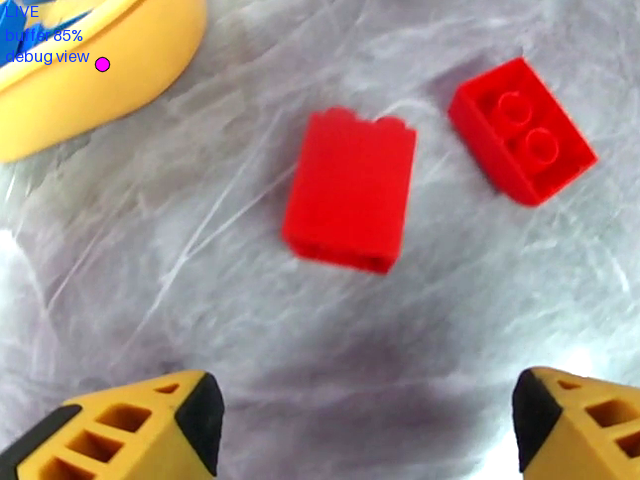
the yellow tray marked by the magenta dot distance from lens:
0.110 m
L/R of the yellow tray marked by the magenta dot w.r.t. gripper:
Left
